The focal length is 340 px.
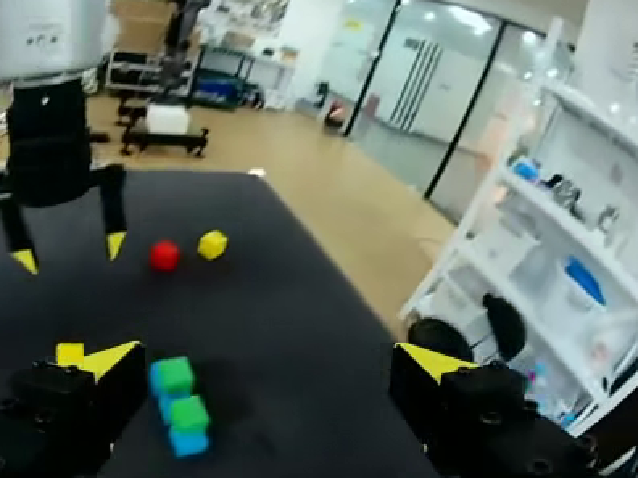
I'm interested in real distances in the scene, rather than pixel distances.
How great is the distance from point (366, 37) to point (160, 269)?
4.511m

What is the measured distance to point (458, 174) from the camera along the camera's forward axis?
333.8 centimetres

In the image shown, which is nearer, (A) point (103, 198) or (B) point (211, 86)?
(A) point (103, 198)

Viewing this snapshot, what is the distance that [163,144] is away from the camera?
2.328 meters

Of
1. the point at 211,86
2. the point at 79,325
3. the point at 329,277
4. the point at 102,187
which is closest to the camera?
the point at 102,187

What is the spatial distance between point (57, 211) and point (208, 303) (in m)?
0.328

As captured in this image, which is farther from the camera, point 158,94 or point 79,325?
point 158,94

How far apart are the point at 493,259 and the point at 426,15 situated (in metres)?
3.277

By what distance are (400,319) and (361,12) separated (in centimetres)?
414.9

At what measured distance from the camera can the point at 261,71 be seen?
4.098 meters

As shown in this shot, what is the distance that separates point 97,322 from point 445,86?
3783mm

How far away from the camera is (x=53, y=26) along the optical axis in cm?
13.7

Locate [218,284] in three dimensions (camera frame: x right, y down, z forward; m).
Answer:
(-0.153, 0.070, 0.503)

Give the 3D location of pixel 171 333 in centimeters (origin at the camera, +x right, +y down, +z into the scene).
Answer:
(-18.7, 12.5, 39.7)

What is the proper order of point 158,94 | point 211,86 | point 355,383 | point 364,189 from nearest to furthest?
point 355,383, point 158,94, point 364,189, point 211,86

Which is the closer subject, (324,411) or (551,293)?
(324,411)

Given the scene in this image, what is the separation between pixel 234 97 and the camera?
3820 mm

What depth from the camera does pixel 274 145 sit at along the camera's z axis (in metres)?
3.289

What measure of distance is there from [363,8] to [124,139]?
3657 mm

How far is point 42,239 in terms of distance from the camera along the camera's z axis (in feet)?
1.335

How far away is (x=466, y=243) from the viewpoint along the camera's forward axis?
152.5cm

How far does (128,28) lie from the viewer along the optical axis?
242.9 centimetres

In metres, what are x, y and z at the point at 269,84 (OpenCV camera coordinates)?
(-0.632, -2.110, 4.271)
